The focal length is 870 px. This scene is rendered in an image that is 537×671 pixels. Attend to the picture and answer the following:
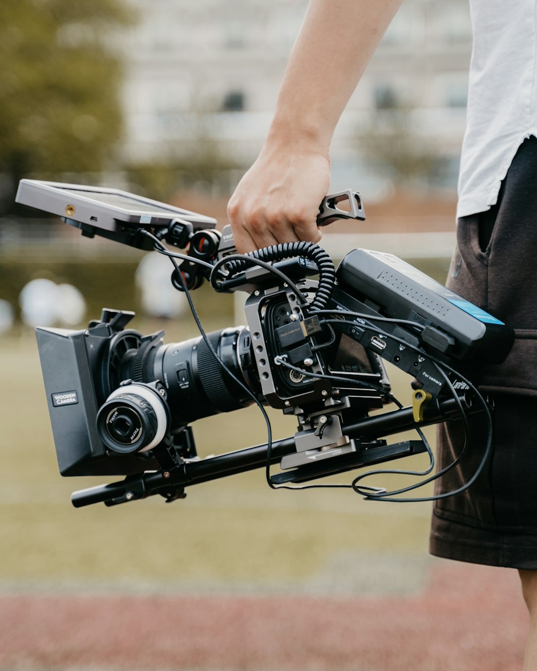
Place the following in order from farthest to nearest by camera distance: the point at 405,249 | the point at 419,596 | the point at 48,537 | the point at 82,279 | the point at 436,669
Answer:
the point at 82,279, the point at 405,249, the point at 48,537, the point at 419,596, the point at 436,669

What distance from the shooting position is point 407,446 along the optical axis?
1181 mm

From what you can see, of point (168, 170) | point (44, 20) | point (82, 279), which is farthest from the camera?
point (168, 170)

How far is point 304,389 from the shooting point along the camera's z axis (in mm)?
1209

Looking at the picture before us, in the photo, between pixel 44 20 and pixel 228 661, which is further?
pixel 44 20

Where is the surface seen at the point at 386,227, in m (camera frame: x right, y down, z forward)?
(4.04, -3.68, 29.69)

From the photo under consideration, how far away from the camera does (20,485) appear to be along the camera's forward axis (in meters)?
5.33

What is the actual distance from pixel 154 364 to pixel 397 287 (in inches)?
21.4

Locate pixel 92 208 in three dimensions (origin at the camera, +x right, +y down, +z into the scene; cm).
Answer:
(-29, -21, 142)

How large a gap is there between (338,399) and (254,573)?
2387 mm

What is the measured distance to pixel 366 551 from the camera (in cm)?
377

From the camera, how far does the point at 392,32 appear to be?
38.6m

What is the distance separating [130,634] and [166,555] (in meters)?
1.03

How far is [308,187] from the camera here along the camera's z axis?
3.75 feet

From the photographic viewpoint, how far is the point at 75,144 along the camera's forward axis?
27633 millimetres

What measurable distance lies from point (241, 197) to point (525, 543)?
23.0 inches

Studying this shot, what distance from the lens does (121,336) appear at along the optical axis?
5.19 feet

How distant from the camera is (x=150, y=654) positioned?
2.54 m

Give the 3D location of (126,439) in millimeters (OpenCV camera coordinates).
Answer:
(-230, 168, 1410)

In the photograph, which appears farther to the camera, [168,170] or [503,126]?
[168,170]

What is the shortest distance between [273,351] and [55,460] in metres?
5.11

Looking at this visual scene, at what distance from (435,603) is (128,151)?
30254 millimetres

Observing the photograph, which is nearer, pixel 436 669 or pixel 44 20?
pixel 436 669
